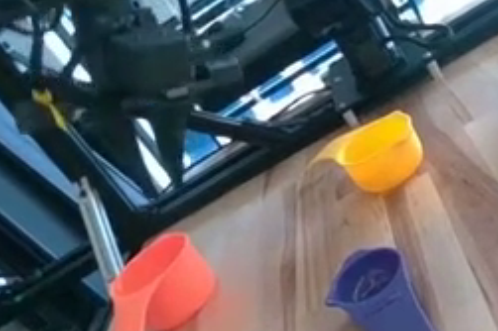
[request] To get the purple cup at [372, 292] to the yellow cup at [377, 153], which way does it have to go in the frame: down or up?
[reply] up
[request] At a 7.2 cm opening, is the orange cup at [165, 284] narrow enough for the gripper fingers? Answer yes or no.
[reply] no
[request] Should the orange cup at [165, 284] be moved right or left so that it lands in the horizontal middle of the photo?
[reply] right
[request] Taking the yellow cup at [377, 153] as the reference point, is the orange cup at [165, 284] to the right or to the left in the picture?
[reply] left
[request] Horizontal direction for moving the orange cup at [165, 284] to the purple cup at [372, 292]? (left/right)
[reply] right
[request] To reach the orange cup at [165, 284] in this image, which way should the yellow cup at [377, 153] go vertically?
[reply] down
